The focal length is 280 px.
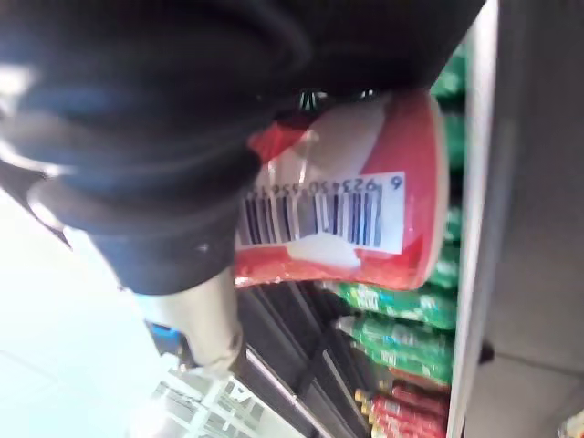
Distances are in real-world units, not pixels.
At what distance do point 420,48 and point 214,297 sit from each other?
3.52 inches

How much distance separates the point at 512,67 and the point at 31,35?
105 millimetres

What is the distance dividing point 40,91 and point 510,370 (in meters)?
0.261

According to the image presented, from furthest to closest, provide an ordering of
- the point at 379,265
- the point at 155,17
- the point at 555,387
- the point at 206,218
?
1. the point at 555,387
2. the point at 379,265
3. the point at 206,218
4. the point at 155,17

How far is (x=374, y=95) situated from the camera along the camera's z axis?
0.277 ft

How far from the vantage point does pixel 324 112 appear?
3.38 inches

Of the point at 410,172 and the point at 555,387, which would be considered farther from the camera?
the point at 555,387

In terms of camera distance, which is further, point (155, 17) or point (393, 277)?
point (393, 277)

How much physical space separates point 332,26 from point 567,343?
188mm

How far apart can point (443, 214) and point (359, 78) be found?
5.0 centimetres

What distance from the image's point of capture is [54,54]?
38 mm

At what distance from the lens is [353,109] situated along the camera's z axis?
81mm

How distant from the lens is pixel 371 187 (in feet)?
0.244

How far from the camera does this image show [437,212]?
0.072m

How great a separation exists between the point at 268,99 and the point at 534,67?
0.236ft

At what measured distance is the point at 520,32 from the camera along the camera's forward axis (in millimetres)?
69

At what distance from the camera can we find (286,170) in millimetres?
82

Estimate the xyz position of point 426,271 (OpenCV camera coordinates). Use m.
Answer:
(0.040, 0.012, 0.079)

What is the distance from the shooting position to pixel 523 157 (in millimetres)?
90

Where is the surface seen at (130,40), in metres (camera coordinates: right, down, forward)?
(-0.021, -0.026, 0.038)

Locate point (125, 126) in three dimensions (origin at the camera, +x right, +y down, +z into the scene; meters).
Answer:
(-0.025, -0.016, 0.044)

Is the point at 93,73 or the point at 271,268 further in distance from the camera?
the point at 271,268

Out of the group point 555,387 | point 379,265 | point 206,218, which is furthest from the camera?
point 555,387
